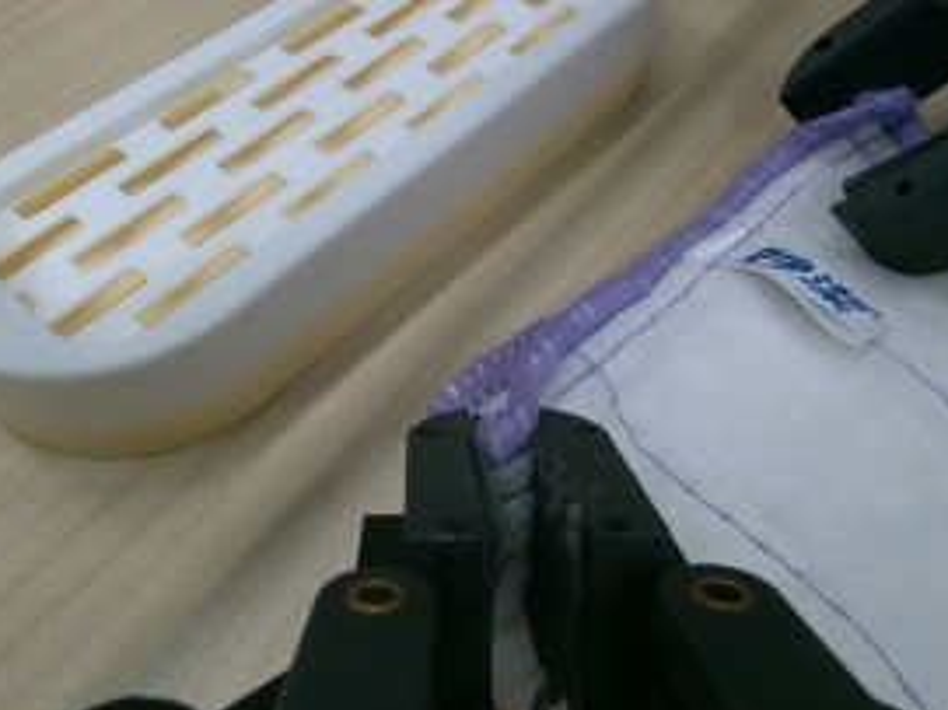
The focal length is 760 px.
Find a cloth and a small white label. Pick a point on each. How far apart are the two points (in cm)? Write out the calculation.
Cloth: pixel (907, 449), depth ~ 10.2 cm
Small white label: pixel (851, 320), depth ~ 11.3 cm
Offset in the image plane ~ 1.9 cm
Depth offset = 11.3 - 10.2 = 1.1 cm
Straight-line distance = sqrt(offset in the image plane**2 + depth offset**2) = sqrt(1.9**2 + 1.1**2) = 2.2 cm
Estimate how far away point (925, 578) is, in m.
0.093
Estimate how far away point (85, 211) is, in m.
0.134
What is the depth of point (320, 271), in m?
0.120
